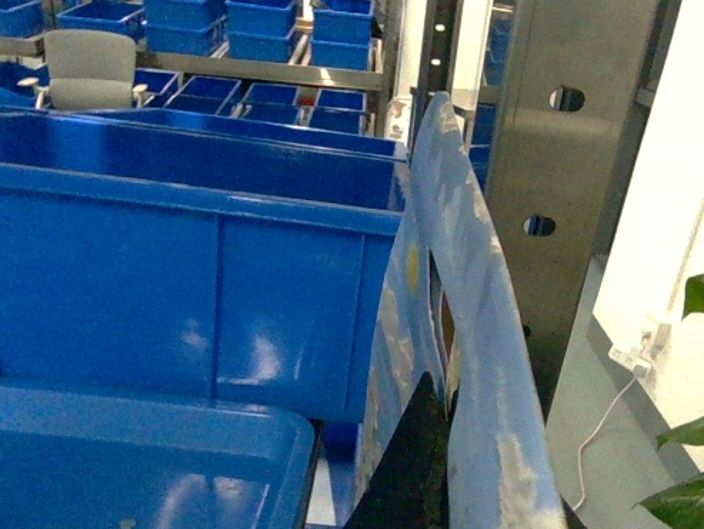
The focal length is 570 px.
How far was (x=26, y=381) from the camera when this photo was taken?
1.408 ft

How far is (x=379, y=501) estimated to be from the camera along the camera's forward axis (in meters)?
0.07

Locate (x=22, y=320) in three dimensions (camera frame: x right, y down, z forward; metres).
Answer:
(-0.231, 0.039, 0.416)

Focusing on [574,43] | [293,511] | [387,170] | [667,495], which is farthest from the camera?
[667,495]

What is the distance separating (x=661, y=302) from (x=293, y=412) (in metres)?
1.48

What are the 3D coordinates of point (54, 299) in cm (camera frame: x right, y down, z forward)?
(-20.5, 2.4, 41.0)

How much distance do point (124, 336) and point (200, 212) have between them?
0.11m

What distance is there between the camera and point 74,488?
37.3 cm

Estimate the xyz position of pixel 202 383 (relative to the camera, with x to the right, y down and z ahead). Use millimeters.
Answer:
(-108, 86, 423)

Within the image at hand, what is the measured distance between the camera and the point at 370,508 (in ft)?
0.22

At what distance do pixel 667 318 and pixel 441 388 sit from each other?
1.70m

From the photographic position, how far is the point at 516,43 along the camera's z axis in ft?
0.63

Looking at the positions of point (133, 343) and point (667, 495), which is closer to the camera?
point (133, 343)

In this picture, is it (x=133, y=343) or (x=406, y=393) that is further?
(x=133, y=343)

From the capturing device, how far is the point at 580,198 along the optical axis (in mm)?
213

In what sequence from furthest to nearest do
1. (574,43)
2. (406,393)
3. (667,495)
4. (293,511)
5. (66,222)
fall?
1. (667,495)
2. (66,222)
3. (293,511)
4. (574,43)
5. (406,393)

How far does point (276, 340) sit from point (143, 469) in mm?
121

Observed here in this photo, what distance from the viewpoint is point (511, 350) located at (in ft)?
0.24

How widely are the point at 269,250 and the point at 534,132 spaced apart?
22.5cm

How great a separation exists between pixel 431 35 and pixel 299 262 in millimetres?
544

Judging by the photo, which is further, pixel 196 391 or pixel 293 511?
pixel 196 391

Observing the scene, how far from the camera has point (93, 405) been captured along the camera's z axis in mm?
418

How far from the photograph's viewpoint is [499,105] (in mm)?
203
